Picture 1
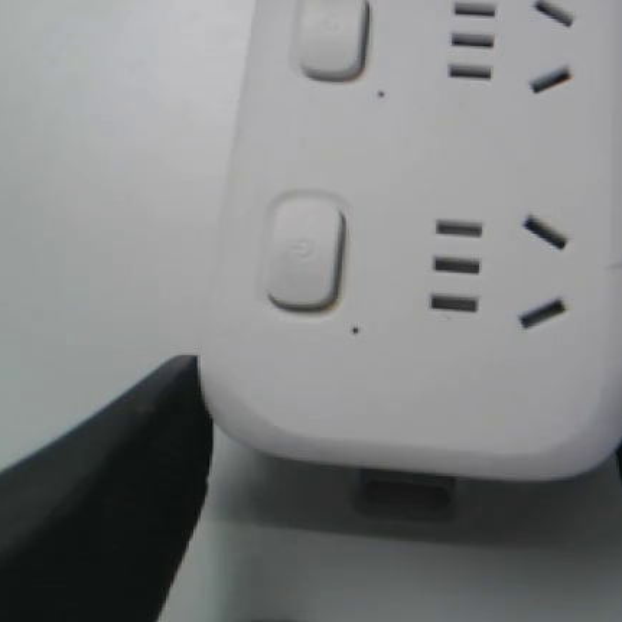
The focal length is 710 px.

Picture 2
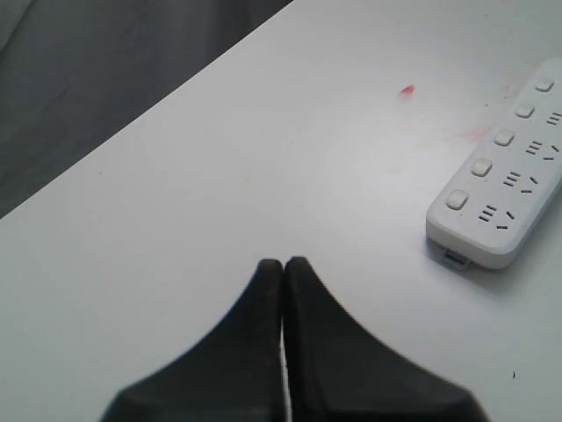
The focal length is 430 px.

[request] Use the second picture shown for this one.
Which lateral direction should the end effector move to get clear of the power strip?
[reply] left
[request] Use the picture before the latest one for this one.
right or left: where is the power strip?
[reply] right
